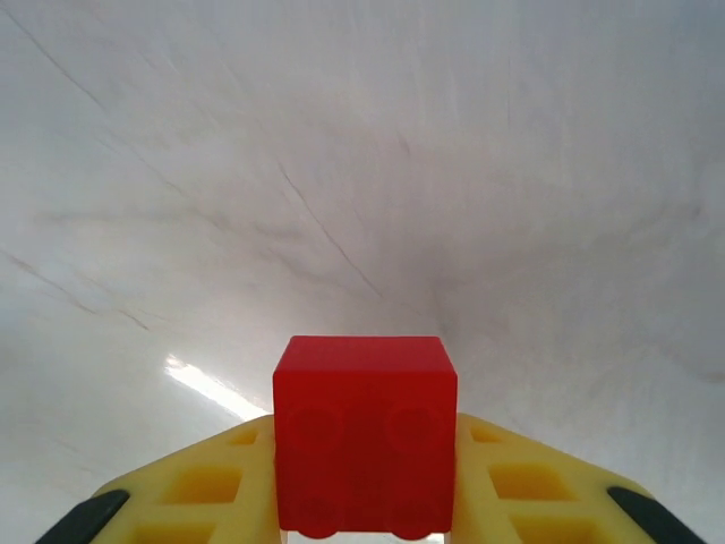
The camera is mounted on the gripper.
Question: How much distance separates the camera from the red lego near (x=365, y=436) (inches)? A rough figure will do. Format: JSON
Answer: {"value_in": 3}

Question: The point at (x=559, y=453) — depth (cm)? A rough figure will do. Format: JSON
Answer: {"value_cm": 7}

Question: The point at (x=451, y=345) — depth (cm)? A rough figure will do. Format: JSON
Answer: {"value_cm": 15}

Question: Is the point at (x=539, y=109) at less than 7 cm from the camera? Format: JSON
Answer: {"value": false}

